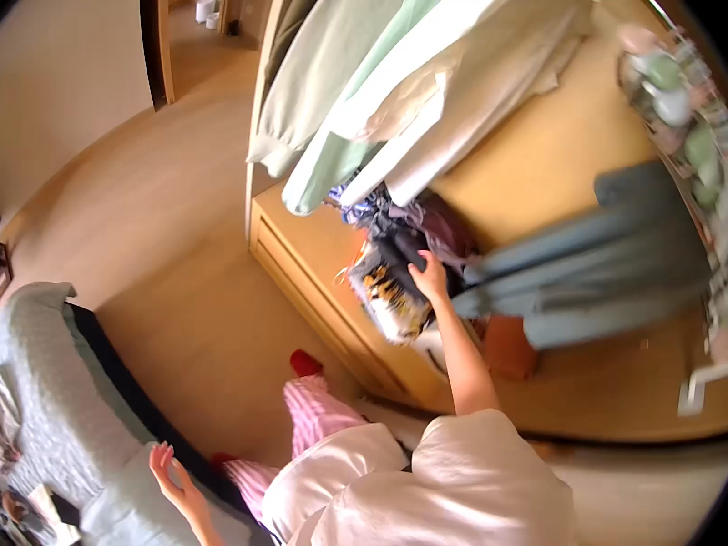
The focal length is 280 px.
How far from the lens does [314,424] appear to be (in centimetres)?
56.9

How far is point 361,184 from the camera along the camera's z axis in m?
0.58

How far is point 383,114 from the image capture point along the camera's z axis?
12.75 inches

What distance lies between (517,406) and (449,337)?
0.31 m

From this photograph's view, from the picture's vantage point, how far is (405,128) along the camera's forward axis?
1.303ft

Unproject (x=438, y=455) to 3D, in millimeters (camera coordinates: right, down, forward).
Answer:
(85, 197, 251)

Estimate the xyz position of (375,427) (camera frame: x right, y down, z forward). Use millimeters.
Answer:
(28, 310, 504)

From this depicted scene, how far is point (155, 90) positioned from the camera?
1.08 metres

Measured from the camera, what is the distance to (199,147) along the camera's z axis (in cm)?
121.4

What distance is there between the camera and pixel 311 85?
374 mm

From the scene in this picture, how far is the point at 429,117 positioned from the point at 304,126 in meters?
0.23

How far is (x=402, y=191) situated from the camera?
28.08 inches

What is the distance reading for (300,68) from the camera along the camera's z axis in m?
0.34

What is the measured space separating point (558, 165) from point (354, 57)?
1.735ft

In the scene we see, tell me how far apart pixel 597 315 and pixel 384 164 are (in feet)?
1.54

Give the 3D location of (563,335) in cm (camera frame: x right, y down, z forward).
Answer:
(33.1, 9.9, 37.1)
